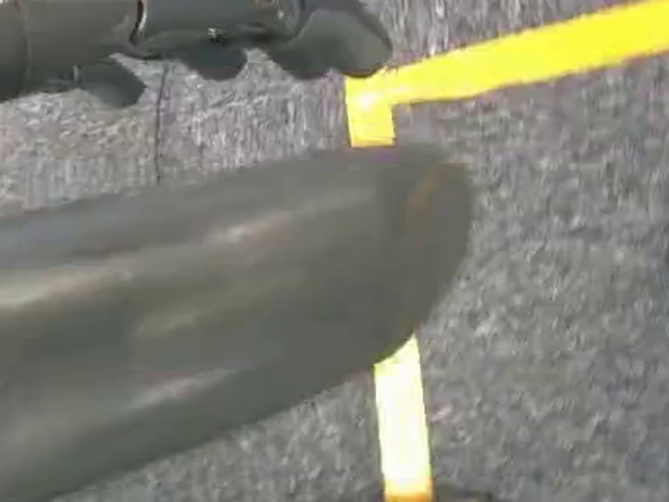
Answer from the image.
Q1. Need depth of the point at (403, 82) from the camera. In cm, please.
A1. 48.7 cm

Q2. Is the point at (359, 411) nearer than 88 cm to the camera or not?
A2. yes

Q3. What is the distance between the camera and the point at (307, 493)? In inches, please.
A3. 20.8 in

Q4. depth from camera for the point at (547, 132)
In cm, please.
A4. 44.9 cm

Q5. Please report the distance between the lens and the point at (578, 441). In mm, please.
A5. 449 mm

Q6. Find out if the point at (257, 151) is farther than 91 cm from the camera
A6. no

